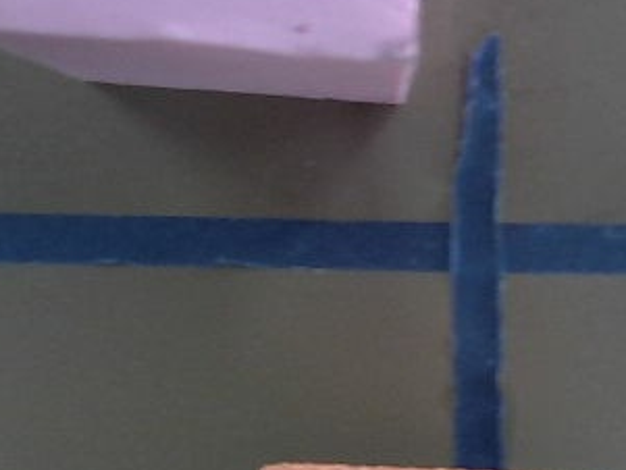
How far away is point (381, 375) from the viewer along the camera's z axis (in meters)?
0.19

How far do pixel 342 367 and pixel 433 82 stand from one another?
59mm

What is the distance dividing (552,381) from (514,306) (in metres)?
0.02

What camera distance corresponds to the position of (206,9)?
0.13 m

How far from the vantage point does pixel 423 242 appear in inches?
7.45

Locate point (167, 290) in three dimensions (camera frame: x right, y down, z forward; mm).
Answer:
(-29, 11, 192)

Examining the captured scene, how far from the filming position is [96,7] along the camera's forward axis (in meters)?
0.13

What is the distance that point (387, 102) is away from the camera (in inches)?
7.27

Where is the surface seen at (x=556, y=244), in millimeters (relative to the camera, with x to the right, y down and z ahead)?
(48, 2, 188)

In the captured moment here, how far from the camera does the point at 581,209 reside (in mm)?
188

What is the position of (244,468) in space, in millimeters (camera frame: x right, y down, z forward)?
(-13, 46, 193)

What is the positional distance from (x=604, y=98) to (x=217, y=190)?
78 mm

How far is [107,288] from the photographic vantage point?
0.634 ft

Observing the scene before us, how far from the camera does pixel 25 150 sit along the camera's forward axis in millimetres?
193

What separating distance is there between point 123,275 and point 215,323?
0.80 inches

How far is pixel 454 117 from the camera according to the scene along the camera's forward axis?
18.8 centimetres

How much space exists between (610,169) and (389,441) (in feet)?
0.23

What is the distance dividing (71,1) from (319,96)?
65 millimetres
